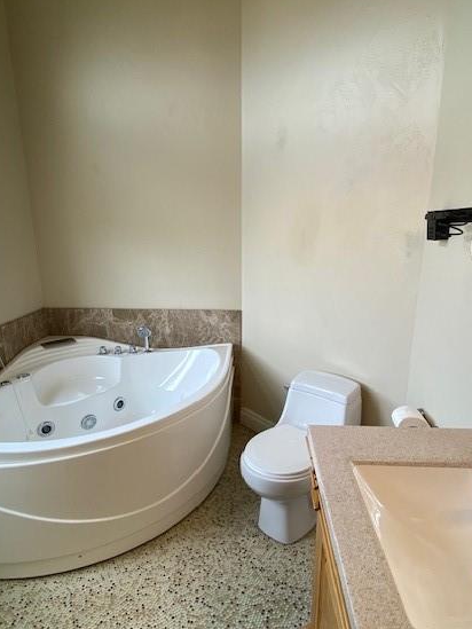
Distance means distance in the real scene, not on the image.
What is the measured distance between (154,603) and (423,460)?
4.21 feet

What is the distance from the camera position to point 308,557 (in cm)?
167

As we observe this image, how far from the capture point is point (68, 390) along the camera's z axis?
98.3 inches

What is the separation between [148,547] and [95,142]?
97.8 inches

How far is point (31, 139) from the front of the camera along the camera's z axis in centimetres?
248

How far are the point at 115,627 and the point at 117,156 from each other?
258 centimetres

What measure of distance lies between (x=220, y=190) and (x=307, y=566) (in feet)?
7.32

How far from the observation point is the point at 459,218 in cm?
126

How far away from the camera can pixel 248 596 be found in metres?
1.49

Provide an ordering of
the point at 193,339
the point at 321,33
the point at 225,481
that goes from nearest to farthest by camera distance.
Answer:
the point at 321,33
the point at 225,481
the point at 193,339

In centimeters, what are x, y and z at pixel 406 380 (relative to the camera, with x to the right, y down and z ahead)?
(88, 35, 182)

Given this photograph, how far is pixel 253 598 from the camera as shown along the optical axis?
4.87 feet

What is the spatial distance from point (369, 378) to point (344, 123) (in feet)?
4.46

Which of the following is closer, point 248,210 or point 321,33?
point 321,33

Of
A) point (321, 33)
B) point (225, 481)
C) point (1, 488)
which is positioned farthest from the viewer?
point (225, 481)

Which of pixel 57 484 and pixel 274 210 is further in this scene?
pixel 274 210

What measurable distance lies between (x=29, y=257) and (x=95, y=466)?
1707 mm

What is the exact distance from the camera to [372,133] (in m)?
1.72

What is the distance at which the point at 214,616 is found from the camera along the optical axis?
4.65ft

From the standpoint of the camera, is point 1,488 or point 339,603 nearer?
point 339,603

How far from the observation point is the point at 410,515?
90 centimetres

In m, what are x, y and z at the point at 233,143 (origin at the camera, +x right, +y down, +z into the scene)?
(-0.02, -1.14, 2.39)

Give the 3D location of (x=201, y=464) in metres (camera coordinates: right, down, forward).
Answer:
(-0.19, 0.83, 1.96)
